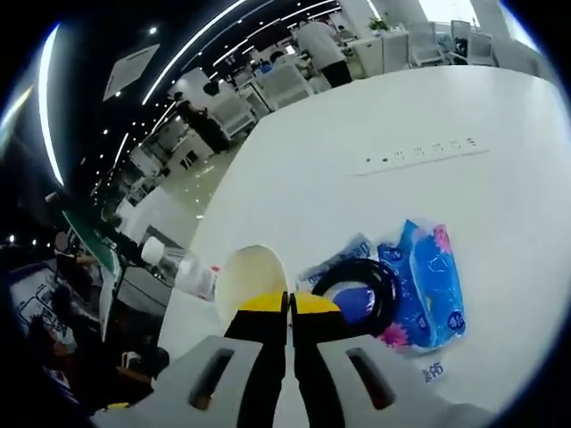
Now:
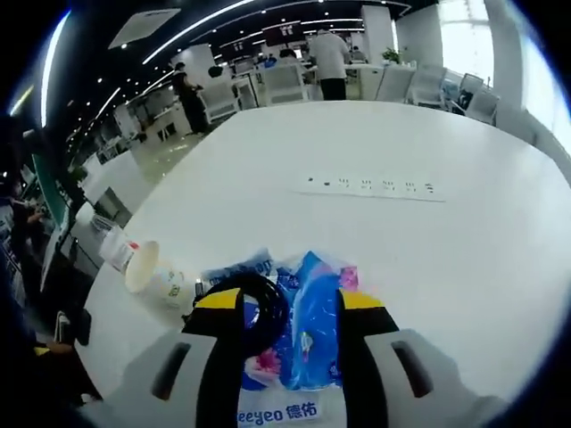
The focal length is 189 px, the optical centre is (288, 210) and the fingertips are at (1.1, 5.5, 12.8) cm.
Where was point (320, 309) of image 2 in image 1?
[428, 270]
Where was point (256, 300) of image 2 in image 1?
[364, 284]
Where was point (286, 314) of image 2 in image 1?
[399, 285]
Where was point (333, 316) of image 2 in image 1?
[442, 272]
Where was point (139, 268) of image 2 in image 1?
[232, 289]
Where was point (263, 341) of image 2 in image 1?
[381, 320]
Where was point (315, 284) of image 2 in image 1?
[417, 249]
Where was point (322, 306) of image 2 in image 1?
[429, 266]
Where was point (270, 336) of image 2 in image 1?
[389, 312]
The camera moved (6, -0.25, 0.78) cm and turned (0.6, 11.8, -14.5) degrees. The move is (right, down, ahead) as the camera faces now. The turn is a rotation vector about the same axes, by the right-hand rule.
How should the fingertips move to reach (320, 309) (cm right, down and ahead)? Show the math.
In image 1: (428, 270)
Lens distortion: too large to triangulate
Depth by eye ≈ 15.4 cm
Right of the camera ≈ 2.9 cm
Down from the camera ≈ 9.1 cm
From the fingertips = (right, down, depth) - fingertips = (2.9, 9.1, 15.4) - (1.1, 5.5, 12.8) = (1.8, 3.6, 2.6) cm
Between the fingers? no
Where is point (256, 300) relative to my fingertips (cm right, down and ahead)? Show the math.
In image 1: (364, 284)
Lens distortion: too large to triangulate
Depth by eye ≈ 19.7 cm
Right of the camera ≈ -3.7 cm
Down from the camera ≈ 10.4 cm
From the fingertips = (right, down, depth) - fingertips = (-3.7, 10.4, 19.7) - (1.1, 5.5, 12.8) = (-4.8, 4.9, 6.9) cm
Between the fingers? no
